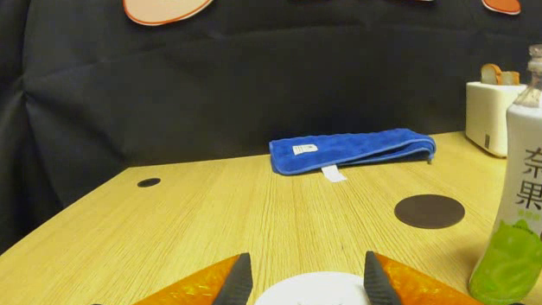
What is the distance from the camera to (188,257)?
12.24 inches

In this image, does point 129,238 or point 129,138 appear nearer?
point 129,238

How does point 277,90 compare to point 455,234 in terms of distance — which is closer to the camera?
point 455,234

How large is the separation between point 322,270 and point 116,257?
0.267 metres

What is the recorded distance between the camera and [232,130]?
687 mm

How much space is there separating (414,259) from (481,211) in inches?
5.82

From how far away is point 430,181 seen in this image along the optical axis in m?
0.414

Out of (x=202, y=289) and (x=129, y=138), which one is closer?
(x=202, y=289)

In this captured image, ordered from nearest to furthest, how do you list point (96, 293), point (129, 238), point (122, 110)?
point (96, 293)
point (129, 238)
point (122, 110)

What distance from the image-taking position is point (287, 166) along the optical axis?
0.590 meters

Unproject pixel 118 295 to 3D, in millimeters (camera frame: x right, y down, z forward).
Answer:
(-171, 175, 229)

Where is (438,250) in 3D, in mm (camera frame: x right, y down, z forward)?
(177, 125, 242)

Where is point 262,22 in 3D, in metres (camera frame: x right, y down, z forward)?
(-0.028, -0.337, 0.569)

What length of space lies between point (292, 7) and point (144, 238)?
593 millimetres

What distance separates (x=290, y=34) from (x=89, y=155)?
655mm

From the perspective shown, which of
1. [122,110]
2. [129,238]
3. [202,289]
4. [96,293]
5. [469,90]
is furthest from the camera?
[122,110]

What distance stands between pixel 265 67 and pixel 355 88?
8.54 inches

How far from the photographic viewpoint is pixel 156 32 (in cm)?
58.5

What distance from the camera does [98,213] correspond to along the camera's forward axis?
44.7 cm

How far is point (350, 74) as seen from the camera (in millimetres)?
592

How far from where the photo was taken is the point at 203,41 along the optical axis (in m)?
0.598

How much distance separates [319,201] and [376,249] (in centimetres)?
16.1

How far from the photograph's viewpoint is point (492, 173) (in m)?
0.381
